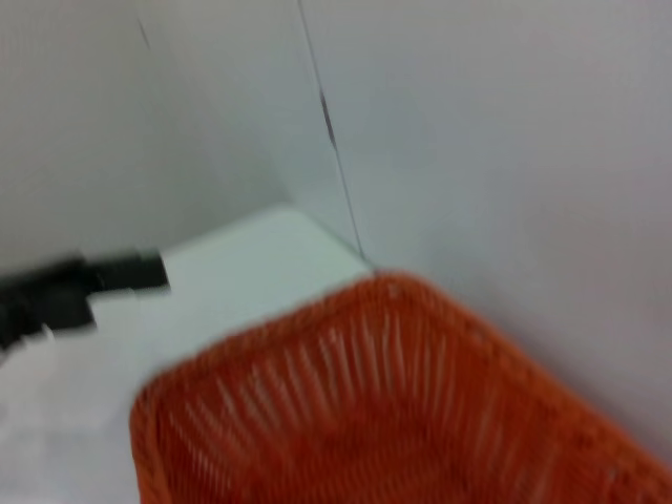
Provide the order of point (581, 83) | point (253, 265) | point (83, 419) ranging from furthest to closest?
point (253, 265)
point (83, 419)
point (581, 83)

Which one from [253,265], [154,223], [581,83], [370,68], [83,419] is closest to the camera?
[581,83]

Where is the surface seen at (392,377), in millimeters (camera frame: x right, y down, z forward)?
(38, 96, 494)

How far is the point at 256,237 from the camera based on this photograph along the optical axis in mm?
804

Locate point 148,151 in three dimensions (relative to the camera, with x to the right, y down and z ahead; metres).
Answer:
(-0.285, -0.149, 0.937)

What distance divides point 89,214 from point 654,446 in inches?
31.99

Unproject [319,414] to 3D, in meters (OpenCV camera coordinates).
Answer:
(-0.018, 0.123, 0.487)

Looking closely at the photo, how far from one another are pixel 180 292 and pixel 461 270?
38.6 centimetres

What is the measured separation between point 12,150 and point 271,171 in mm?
359

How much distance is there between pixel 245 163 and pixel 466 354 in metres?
0.541

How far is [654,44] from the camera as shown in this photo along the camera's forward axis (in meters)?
0.245

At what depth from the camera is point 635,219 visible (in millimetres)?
293

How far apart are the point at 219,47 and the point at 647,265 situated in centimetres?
57.7

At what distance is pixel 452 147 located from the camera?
40.2cm

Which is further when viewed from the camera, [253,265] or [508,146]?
[253,265]

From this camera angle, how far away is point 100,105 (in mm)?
881

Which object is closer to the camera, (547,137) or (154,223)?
(547,137)

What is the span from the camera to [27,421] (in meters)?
0.600

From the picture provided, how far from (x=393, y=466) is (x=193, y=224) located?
657 mm

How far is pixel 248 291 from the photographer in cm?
70.5

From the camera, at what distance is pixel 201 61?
835 mm

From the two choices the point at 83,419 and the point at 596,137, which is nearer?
the point at 596,137

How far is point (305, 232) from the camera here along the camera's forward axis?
0.787 meters
